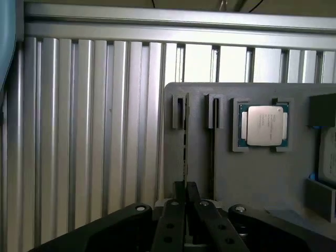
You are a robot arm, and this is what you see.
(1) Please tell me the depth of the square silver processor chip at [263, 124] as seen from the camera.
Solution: around 215 millimeters
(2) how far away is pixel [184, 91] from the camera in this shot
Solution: around 227 millimeters
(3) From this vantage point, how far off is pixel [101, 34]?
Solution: around 231 millimeters
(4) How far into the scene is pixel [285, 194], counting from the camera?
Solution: around 232 millimeters
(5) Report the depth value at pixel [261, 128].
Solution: around 215 millimeters
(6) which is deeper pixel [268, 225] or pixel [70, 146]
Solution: pixel [70, 146]
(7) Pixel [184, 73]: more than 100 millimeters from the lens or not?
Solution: yes
